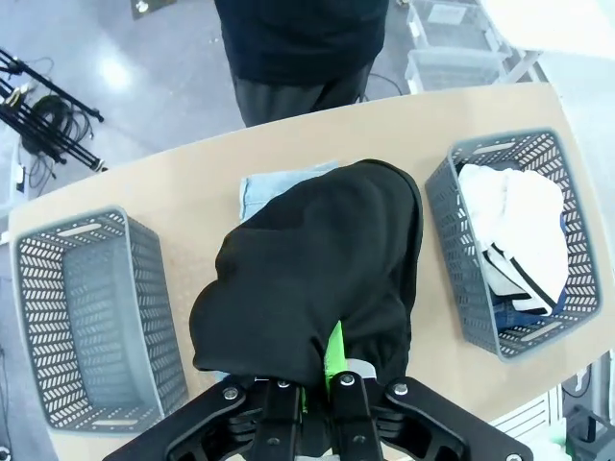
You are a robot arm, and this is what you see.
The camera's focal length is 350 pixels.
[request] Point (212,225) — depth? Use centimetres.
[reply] 53.0 centimetres.
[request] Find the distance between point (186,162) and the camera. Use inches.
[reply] 21.5 inches.
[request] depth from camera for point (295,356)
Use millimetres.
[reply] 113 millimetres.
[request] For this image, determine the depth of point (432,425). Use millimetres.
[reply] 82 millimetres.
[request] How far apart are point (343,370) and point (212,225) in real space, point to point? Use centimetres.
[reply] 44.5 centimetres.
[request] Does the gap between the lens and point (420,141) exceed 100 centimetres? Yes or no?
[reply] No.
